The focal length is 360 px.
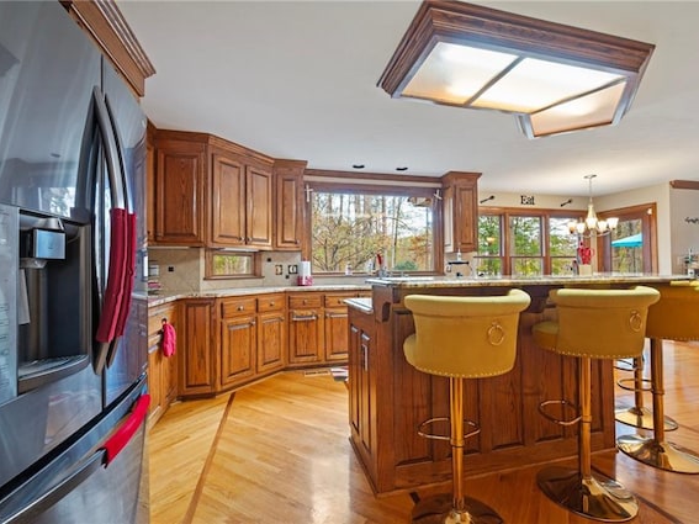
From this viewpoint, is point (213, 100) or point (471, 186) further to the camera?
point (471, 186)

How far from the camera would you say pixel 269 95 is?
2686mm

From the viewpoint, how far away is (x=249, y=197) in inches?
153

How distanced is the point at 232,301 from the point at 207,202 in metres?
0.97

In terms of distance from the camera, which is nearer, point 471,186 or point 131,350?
point 131,350

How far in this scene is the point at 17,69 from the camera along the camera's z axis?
0.71m

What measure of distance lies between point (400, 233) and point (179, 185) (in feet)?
9.68

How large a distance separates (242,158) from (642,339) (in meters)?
3.62

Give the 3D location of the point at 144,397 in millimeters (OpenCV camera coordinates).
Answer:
(-714, 474, 1265)

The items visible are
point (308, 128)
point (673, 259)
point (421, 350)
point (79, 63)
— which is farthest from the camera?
point (673, 259)

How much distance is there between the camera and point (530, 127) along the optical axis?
2.53m

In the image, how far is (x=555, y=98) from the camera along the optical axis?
7.24ft

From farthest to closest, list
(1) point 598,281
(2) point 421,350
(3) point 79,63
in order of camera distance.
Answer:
1. (1) point 598,281
2. (2) point 421,350
3. (3) point 79,63

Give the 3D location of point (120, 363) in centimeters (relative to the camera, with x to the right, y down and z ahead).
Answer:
(-68, 30, 108)

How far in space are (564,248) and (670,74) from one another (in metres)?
4.66

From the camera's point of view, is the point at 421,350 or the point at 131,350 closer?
the point at 131,350

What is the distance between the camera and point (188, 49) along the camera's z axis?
211 centimetres

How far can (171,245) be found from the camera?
133 inches

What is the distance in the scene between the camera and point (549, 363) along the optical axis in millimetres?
2143

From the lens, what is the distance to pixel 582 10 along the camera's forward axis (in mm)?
1801

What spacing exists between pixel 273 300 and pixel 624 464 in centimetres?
310

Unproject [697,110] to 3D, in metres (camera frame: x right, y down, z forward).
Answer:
(2.93, -1.28, 2.99)

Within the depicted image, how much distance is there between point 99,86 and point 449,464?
2216 millimetres
